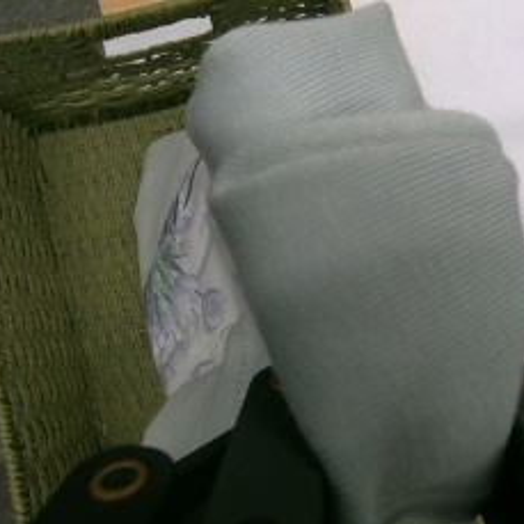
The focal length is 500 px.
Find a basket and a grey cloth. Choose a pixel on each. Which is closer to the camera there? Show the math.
Basket: pixel (51, 110), depth ≈ 38.2 cm
Grey cloth: pixel (362, 197), depth ≈ 6.0 cm
Depths: 6.0 < 38.2
Closer to the camera: grey cloth
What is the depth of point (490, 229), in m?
0.063
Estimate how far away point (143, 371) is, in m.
0.398
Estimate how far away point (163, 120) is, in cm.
40.6
